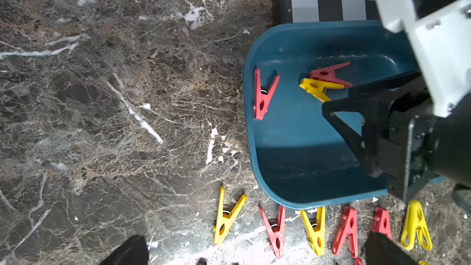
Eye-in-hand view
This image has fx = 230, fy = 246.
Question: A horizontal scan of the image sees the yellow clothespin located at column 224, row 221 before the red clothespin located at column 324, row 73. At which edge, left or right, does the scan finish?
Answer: Right

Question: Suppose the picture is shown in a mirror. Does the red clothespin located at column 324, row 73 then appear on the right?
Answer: No

